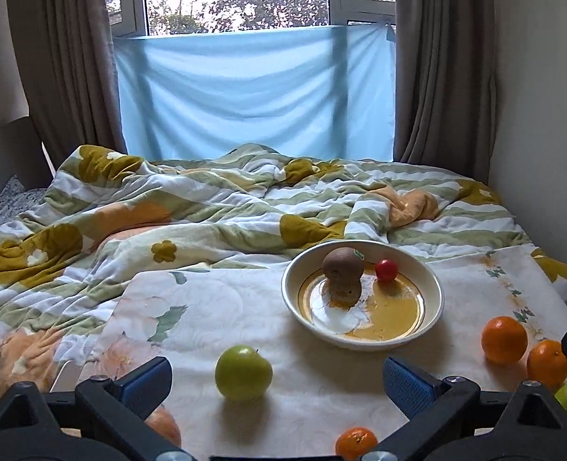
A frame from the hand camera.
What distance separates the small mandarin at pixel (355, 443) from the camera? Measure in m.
0.23 meters
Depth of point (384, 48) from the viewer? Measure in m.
1.39 meters
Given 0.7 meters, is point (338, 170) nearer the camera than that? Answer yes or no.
No
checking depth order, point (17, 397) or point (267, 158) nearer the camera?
Point (17, 397)
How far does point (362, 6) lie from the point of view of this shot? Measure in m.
1.29 meters
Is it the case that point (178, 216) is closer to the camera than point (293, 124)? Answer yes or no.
Yes
